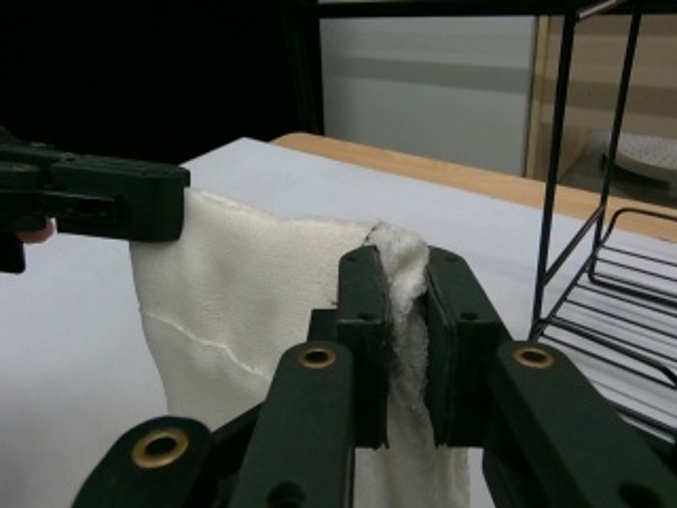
Prompt: Estimate the camera's range to the surface at <500, 426>. Report lengths in centimetres. Answer in a sentence.
Response: The surface at <500, 426> appears at a camera distance of 6.8 cm.

Prompt: For the surface at <299, 83> and the surface at <403, 462>, whose distance to the camera is larger? Answer in a sentence.
Response: In this photo, of the surface at <299, 83> and the surface at <403, 462>, the more distant one is the surface at <299, 83>.

Prompt: Camera distance of the surface at <510, 454> in centimetres? Answer in a sentence.
Response: The camera depth at the surface at <510, 454> is 6.6 cm.

Prompt: In terms of distance to the camera, which is greater: the surface at <208, 392> or the surface at <523, 183>? Answer in a sentence.
Response: Of the surface at <208, 392> and the surface at <523, 183>, the one farther from the camera is the surface at <523, 183>.

Prompt: From the camera, how far is the surface at <26, 178> in centimetres? Answer in a sentence.
Response: The camera is separated from the surface at <26, 178> by 14.7 cm.

